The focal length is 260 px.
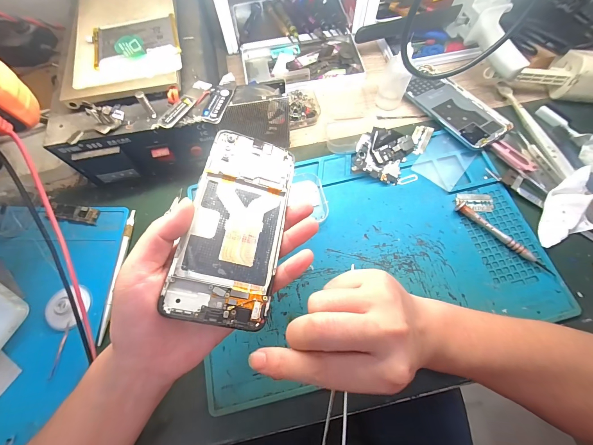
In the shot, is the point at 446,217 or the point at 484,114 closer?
the point at 446,217

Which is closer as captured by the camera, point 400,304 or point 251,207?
point 400,304

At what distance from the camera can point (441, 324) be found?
21.0 centimetres

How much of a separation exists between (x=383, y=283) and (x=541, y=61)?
457 mm

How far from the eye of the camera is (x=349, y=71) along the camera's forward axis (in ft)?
1.316

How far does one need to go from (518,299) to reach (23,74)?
69.2cm

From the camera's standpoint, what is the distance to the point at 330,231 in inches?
12.18

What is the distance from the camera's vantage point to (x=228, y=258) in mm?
197

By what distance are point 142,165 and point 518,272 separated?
429 mm

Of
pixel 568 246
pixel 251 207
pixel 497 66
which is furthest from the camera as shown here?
pixel 497 66

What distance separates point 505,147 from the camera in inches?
13.34

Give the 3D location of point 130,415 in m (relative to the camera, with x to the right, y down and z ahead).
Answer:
(-0.120, 0.139, 0.190)

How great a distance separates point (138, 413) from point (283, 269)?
0.149 meters

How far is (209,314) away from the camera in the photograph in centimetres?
17.7

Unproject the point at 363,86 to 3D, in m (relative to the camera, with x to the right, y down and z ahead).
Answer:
(0.099, -0.201, 0.390)

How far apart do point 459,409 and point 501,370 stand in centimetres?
37.3

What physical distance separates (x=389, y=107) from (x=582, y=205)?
9.80 inches

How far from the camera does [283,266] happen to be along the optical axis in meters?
0.203

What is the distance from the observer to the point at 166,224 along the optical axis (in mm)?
174

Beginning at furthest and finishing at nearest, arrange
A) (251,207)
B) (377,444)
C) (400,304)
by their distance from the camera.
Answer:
(377,444), (251,207), (400,304)

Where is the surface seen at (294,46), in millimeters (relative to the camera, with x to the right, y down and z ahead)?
(-4, -277, 416)

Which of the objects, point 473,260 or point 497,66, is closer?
point 473,260

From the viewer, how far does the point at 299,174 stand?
331 millimetres
